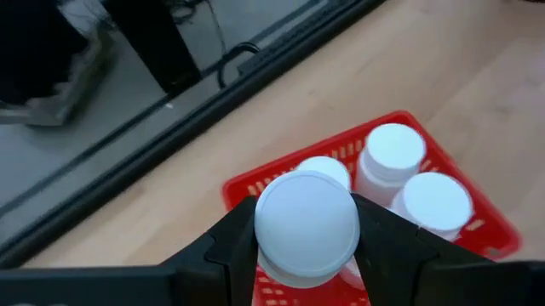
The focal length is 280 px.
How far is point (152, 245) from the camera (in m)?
0.242
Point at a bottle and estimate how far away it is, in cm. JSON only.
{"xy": [390, 158], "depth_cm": 16.9}
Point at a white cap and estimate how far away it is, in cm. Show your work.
Location: (326, 165)
Edges: (305, 160), (350, 177)
Apparent size = sqrt((350 - 305)^2 + (177 - 160)^2) = 48 px
Real size ≈ 3.0 cm
Depth = focal length * real size / apparent size = 280 * 3.0 / 48 = 17.5 cm
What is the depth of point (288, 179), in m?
0.098
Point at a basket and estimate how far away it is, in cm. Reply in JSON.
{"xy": [489, 237], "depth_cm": 15.8}
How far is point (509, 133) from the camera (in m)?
0.243
